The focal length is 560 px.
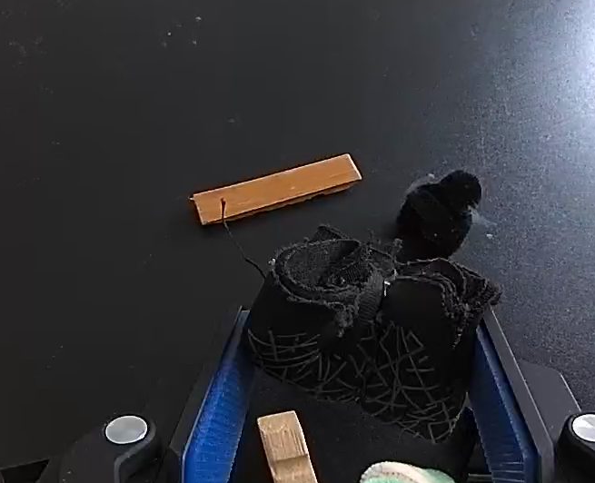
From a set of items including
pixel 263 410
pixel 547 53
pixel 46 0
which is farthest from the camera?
pixel 547 53

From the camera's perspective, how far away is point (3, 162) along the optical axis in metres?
0.192

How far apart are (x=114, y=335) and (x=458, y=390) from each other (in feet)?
0.355

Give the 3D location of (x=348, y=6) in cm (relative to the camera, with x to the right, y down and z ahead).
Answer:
(2.3, -11.4, 25.5)

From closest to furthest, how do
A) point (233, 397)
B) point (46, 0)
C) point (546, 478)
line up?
point (546, 478) → point (233, 397) → point (46, 0)

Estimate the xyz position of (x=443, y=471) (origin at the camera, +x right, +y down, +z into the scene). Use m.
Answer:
(0.043, 0.072, 0.159)

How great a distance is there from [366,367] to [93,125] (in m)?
0.150

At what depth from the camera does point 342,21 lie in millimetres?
250

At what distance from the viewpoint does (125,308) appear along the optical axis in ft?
0.571

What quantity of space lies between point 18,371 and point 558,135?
0.238 meters

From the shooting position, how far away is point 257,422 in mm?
162

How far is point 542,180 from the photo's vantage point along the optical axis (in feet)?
0.718

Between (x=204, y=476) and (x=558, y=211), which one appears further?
(x=558, y=211)

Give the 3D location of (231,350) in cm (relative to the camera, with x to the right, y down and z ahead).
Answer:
(-1.3, 2.1, 10.4)

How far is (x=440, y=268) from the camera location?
0.114 meters

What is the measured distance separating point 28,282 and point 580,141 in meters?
0.238

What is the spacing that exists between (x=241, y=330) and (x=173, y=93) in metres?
0.136

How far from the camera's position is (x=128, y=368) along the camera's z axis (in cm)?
16.5

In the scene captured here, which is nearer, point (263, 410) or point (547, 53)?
point (263, 410)

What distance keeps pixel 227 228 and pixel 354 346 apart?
0.094m

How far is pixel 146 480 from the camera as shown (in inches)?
2.86

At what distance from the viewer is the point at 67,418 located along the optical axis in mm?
155

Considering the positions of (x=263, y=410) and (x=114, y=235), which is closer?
(x=263, y=410)
